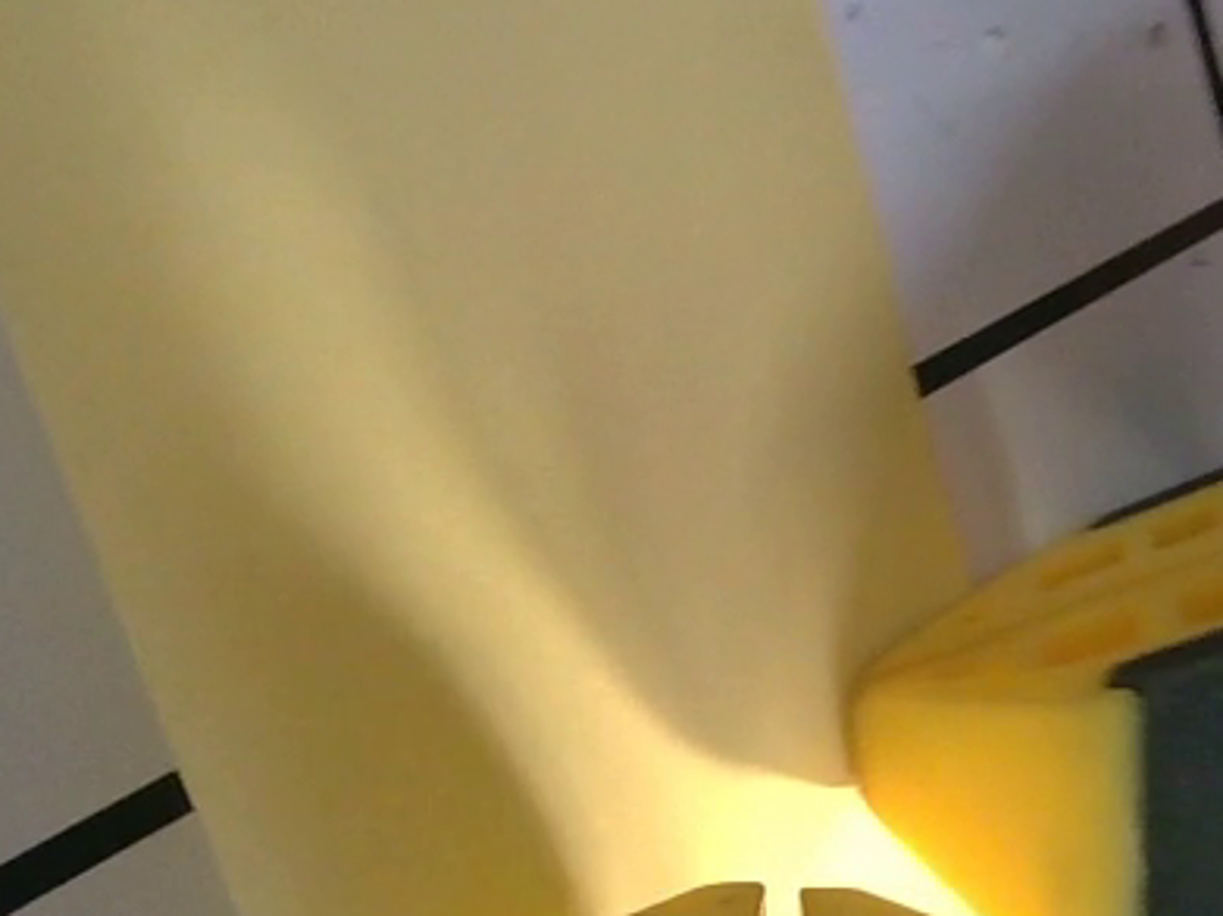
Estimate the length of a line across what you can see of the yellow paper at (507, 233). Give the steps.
Physical size ~ 8.4 cm
Endpoints: (36, 389), (844, 123)
Apparent size = sqrt((844 - 36)**2 + (389 - 123)**2) = 851 px
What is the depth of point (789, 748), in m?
0.14
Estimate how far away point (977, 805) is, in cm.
12.3
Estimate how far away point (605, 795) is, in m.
0.12
